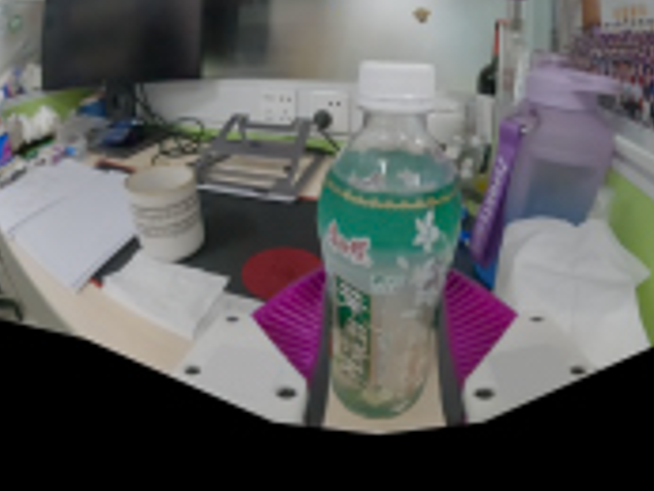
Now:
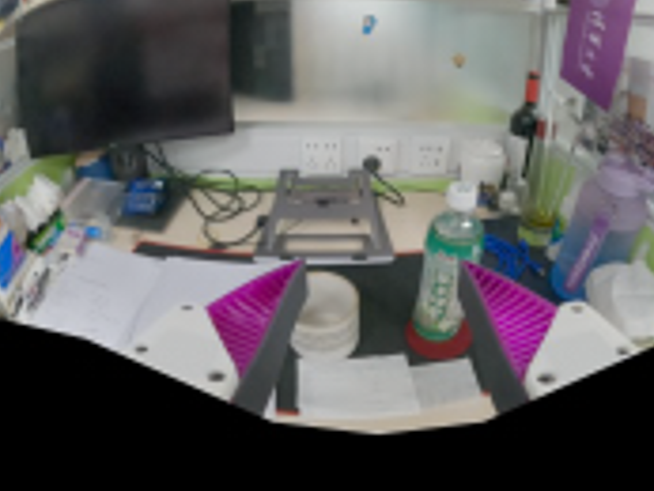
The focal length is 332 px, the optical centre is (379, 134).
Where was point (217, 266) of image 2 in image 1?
hidden
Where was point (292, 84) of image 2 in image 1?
[263, 42]
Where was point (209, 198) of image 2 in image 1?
[176, 142]
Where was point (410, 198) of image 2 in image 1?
hidden
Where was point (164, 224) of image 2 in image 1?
[129, 155]
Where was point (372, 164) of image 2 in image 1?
[322, 119]
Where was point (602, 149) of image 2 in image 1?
hidden
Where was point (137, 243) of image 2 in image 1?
[99, 162]
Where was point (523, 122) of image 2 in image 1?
[489, 79]
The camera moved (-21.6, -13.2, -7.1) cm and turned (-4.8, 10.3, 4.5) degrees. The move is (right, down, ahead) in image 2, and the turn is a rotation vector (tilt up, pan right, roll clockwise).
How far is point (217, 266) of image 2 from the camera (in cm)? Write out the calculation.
Same point in image 1: hidden, so can't triangulate
Estimated depth ≈ 45.2 cm
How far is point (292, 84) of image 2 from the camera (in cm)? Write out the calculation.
Same point in image 1: (263, 42)
Lens distortion: too large to triangulate
Estimated depth ≈ 65.9 cm
